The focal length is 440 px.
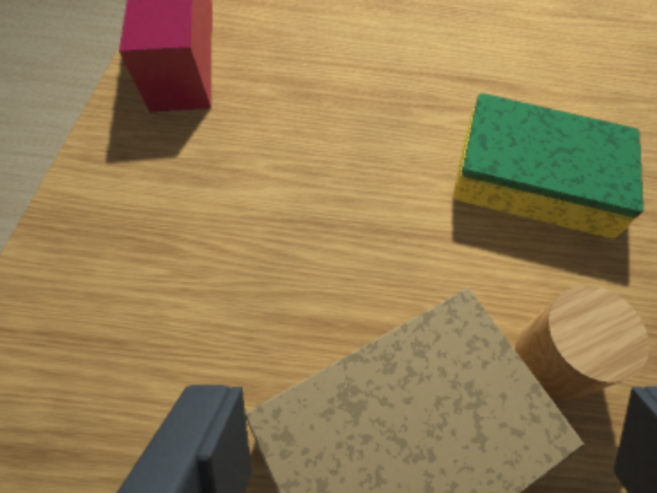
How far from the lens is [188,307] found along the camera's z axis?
0.708 feet

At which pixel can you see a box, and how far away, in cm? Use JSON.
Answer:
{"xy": [408, 446], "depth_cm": 15.1}

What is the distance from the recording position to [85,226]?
0.239 meters

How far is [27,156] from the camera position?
125.1cm

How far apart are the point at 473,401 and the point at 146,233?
0.177 m

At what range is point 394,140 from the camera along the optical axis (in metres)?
0.263

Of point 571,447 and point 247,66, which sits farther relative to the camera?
point 247,66

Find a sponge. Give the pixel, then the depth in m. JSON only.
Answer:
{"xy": [551, 165], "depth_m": 0.217}

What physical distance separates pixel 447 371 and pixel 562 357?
0.044 metres

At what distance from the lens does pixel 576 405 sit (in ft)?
0.613

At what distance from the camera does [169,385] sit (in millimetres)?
199

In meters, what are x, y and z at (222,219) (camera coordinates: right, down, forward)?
(-0.055, -0.014, 0.239)

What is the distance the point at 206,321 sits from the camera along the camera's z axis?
0.212 m

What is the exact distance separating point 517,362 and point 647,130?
7.94 inches

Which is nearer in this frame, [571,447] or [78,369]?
[571,447]

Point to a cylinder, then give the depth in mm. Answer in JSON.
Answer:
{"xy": [583, 343], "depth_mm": 161}

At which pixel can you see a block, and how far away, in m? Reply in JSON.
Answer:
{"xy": [169, 25], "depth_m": 0.249}

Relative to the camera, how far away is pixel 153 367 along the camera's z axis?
0.665ft

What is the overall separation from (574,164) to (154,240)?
218mm

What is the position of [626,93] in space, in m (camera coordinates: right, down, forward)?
(0.199, -0.103, 0.279)
